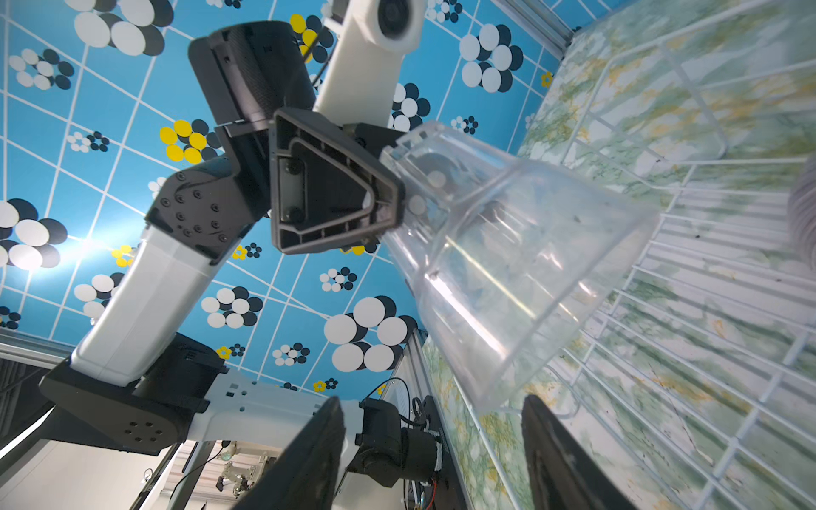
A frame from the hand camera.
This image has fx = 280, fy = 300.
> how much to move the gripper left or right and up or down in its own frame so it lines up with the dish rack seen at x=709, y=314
8.8 in to the right, then 2.3 in down.
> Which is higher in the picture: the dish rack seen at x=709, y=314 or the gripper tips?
The dish rack seen at x=709, y=314.
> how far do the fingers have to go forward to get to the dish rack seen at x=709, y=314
About 4.5 in.
